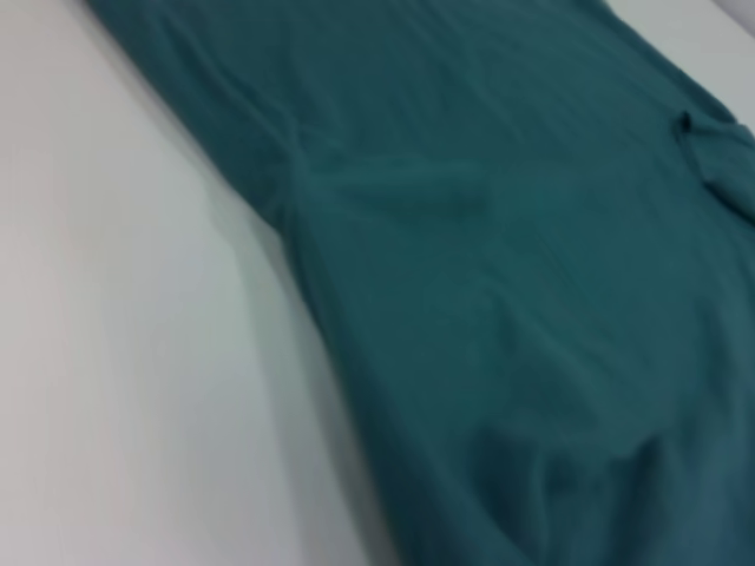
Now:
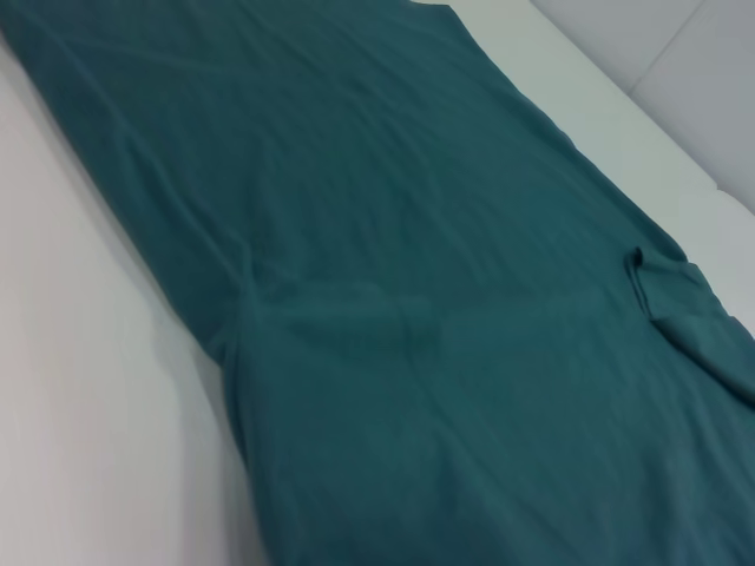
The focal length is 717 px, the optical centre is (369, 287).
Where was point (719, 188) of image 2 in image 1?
out of view
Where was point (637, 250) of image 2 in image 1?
[685, 115]
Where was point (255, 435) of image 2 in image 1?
[318, 289]
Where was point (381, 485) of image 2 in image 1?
[441, 332]
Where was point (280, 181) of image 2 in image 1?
[316, 55]
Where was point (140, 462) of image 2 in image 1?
[213, 315]
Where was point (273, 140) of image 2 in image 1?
[305, 16]
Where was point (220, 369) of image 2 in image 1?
[278, 234]
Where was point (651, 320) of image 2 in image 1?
[703, 182]
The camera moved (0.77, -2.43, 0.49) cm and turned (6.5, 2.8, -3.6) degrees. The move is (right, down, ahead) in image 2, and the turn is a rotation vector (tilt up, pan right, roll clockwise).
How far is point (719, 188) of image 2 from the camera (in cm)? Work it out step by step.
Match in image 1: out of view, so can't triangulate
Depth: about 93.7 cm
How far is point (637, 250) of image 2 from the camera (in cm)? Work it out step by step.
Match in image 1: (685, 115)
Lens distortion: small
With the camera's turn undone = (685, 115) rotated by (-6.5, -2.8, 3.6) degrees = (646, 220)
Disparity in y = 220 - 250 = -30 px
Pixels from centre = 220 - 287 = -67 px
Depth = (focal length * move down - pixels from centre * move ahead) / disparity = (717 * (-2.43) - (-67) * 0.49) / (-30) = (-1742.31 - (-32.83)) / (-30) = -1709.48 / (-30) = 57.0 cm
